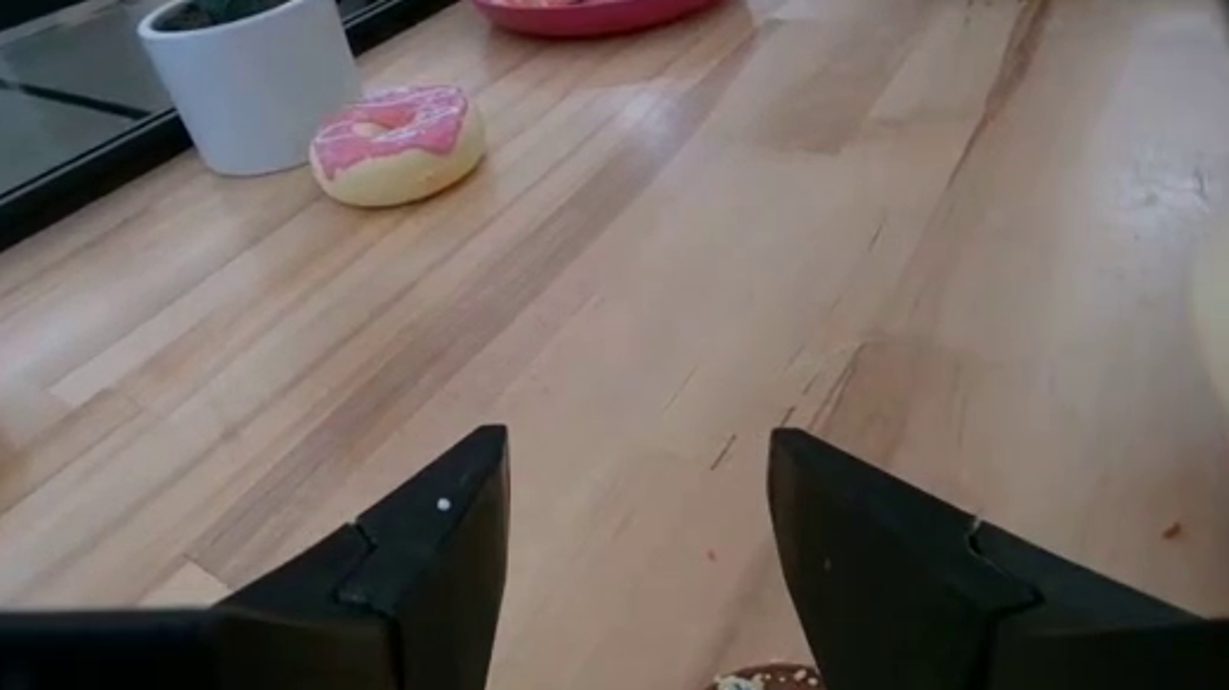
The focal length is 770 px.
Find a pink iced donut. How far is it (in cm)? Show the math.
Pixel: (395, 150)
Opposite edges: (312, 167), (480, 126)
Size in pixels = √((480 − 312)² + (167 − 126)²) = 173 px
Real size ≈ 7.8 cm
Depth = focal length × real size / size in pixels = 770 × 7.8 / 173 = 34.7 cm
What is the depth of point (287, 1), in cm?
39.3
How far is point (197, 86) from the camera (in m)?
0.372
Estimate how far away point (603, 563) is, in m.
0.192
